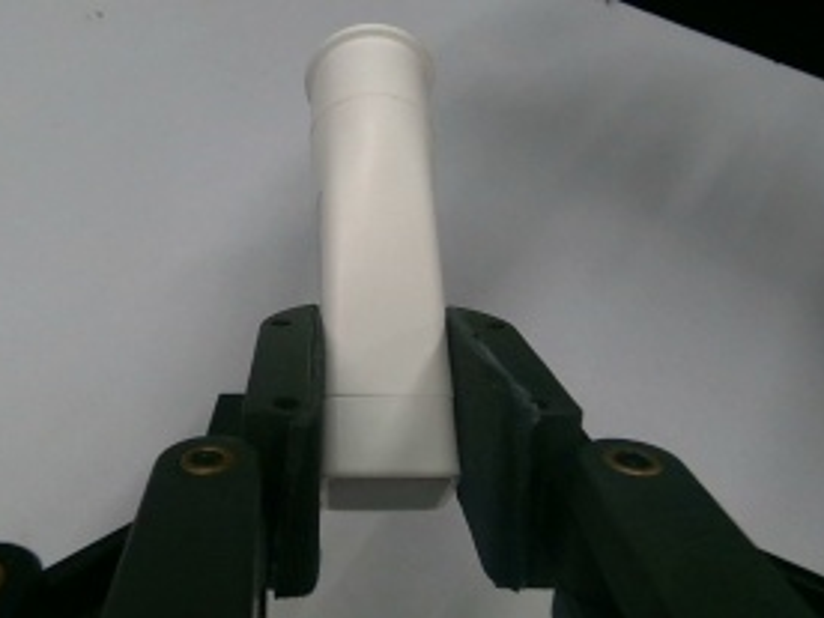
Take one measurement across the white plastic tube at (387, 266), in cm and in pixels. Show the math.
Real size ≈ 1.8 cm
Endpoints: (324, 269), (440, 265)
Size in pixels = √((440 − 324)² + (269 − 265)²) = 116 px
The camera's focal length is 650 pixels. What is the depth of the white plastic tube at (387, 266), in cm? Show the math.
Depth = focal length × real size ÷ size in pixels = 650 × 1.8 ÷ 116 = 10.1 cm
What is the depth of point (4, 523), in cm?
13.5
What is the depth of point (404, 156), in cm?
10.5
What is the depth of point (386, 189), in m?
0.10
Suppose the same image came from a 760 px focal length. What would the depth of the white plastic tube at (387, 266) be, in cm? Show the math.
Depth = focal length × real size ÷ size in pixels = 760 × 1.8 ÷ 116 = 11.8 cm
